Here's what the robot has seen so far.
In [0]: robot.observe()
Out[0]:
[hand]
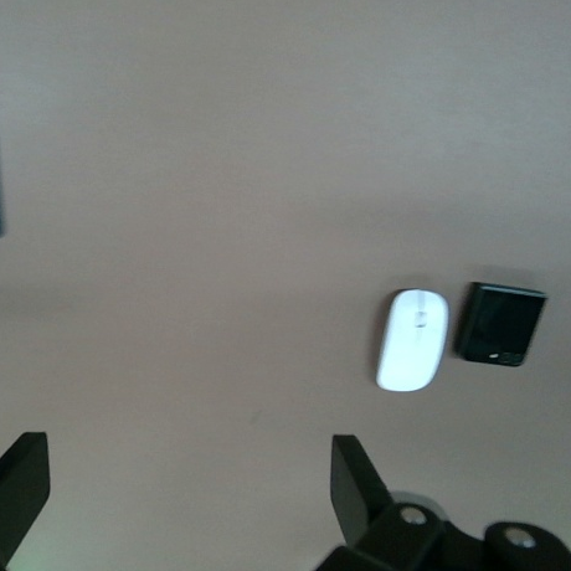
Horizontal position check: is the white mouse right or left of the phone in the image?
left
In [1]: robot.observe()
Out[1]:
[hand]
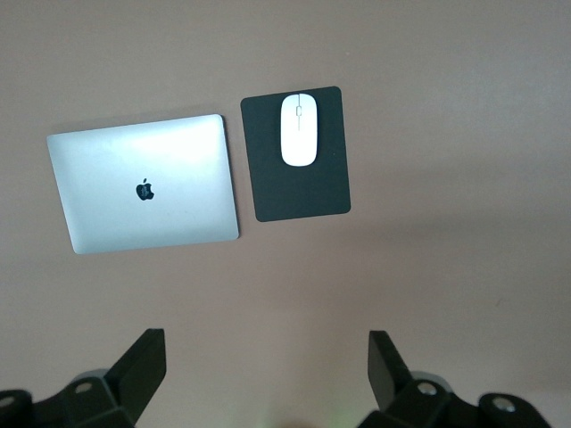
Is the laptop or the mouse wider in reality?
the laptop
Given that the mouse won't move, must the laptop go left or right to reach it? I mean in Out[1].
right
